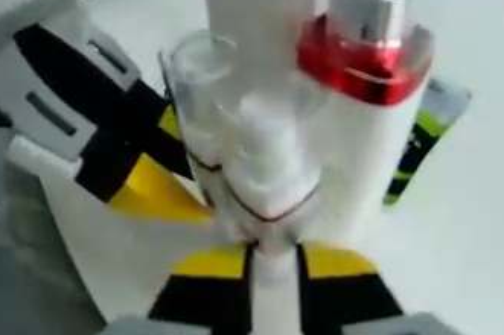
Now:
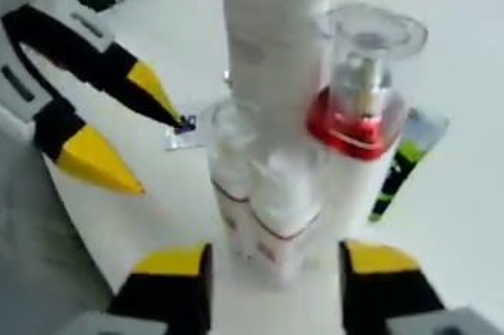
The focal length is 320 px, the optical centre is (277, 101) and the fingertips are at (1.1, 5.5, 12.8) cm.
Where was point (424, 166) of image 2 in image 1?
[445, 142]
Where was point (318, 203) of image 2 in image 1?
[316, 171]
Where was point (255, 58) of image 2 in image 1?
out of view
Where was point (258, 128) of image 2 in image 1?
[230, 62]
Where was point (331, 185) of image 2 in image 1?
[333, 145]
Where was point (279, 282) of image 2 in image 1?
[268, 275]
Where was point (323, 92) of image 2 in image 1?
[319, 19]
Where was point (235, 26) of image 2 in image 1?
out of view
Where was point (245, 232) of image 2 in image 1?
[224, 211]
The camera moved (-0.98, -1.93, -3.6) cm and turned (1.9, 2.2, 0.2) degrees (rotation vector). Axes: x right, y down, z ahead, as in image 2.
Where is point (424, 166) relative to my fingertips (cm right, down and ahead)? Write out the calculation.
Same point in image 1: (445, 142)
Lens distortion: too large to triangulate
Estimated depth ≈ 26.0 cm
Right of the camera ≈ 13.2 cm
Down from the camera ≈ 5.8 cm
Offset = (right, down, depth) - fingertips = (13.2, 5.8, 26.0) - (1.1, 5.5, 12.8) = (12.1, 0.3, 13.2) cm
Between the fingers? no
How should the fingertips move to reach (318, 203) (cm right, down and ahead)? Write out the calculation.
Same point in image 1: (316, 171)
Lens distortion: too large to triangulate
Estimated depth ≈ 14.0 cm
Right of the camera ≈ 1.9 cm
Down from the camera ≈ 4.7 cm
Offset = (right, down, depth) - fingertips = (1.9, 4.7, 14.0) - (1.1, 5.5, 12.8) = (0.8, -0.8, 1.2) cm
Between the fingers? maybe
